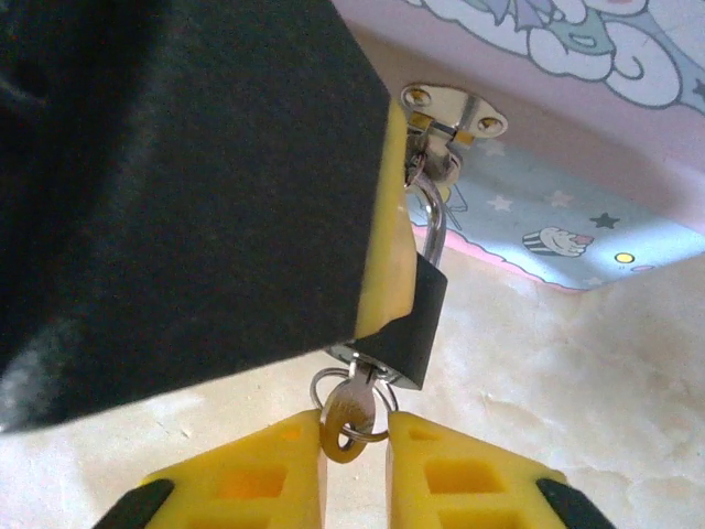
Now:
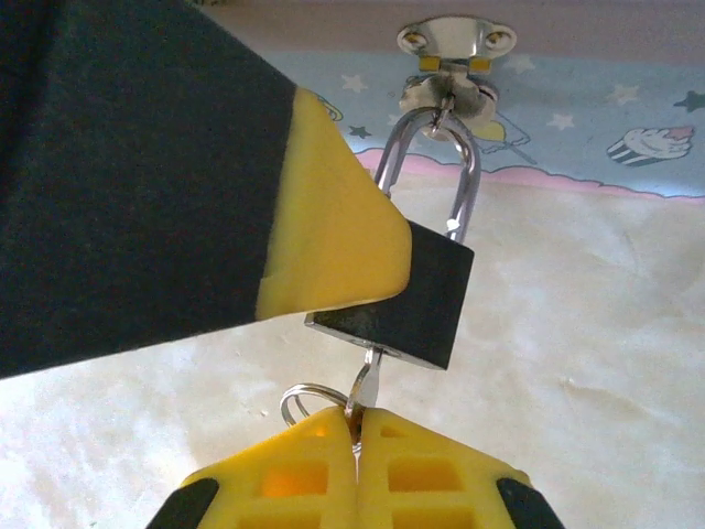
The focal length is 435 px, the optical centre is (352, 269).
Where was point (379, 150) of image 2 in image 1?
hidden
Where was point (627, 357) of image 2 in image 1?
[530, 375]
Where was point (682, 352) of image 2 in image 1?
[566, 371]
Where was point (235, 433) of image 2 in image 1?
[147, 459]
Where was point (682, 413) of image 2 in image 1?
[565, 421]
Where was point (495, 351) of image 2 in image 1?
[429, 367]
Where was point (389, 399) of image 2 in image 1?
hidden
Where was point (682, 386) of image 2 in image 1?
[566, 399]
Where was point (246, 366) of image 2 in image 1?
hidden
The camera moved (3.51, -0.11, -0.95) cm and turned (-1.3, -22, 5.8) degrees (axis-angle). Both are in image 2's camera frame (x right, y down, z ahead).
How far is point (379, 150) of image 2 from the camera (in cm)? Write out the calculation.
Match in image 1: hidden, so can't triangulate
Depth by eye ~ 13.7 cm
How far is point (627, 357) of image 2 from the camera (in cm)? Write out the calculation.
Match in image 1: (530, 375)
Lens distortion: small
Without the rotation = (530, 375) rotated by (1.3, 22, -5.8) degrees = (788, 360)
Disparity in x = 788 - 627 = 161 px
Pixels from centre = 788 - 352 = 436 px
Depth = (focal length * move right - pixels from centre * move ahead) / disparity = (435 * 3.51 - 436 * (-0.95)) / 161 = (1526.85 - (-414.2)) / 161 = 1941.05 / 161 = 12.1 cm
